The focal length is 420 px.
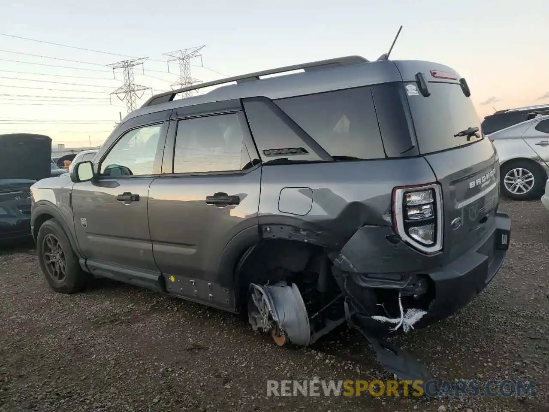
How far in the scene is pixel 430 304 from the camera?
2.42m

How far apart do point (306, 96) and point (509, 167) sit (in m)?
6.86

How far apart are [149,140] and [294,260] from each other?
70.9 inches

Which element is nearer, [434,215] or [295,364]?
[434,215]

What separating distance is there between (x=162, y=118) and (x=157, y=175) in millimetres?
507

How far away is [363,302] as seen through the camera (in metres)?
2.51

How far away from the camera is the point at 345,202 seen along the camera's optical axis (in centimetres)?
246

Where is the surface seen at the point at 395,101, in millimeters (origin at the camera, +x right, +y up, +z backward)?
(704, 607, -2428)

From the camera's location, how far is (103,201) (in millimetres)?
3982

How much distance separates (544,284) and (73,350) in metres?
4.30

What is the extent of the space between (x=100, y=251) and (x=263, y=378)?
2.24m

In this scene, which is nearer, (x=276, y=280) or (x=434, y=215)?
(x=434, y=215)

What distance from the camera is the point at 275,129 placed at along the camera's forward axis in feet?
9.39

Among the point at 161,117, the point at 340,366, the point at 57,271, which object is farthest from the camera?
the point at 57,271

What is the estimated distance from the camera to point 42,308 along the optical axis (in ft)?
14.3

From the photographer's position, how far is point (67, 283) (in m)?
4.63

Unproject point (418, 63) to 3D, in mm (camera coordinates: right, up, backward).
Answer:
(926, 915, -2680)

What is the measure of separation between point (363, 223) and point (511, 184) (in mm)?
6973

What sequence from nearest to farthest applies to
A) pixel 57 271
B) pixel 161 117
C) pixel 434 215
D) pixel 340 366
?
1. pixel 434 215
2. pixel 340 366
3. pixel 161 117
4. pixel 57 271

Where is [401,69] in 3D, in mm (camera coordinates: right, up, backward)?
(762, 818, -2510)

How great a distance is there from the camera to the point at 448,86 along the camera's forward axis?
9.81 ft

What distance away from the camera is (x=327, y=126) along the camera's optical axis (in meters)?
2.64
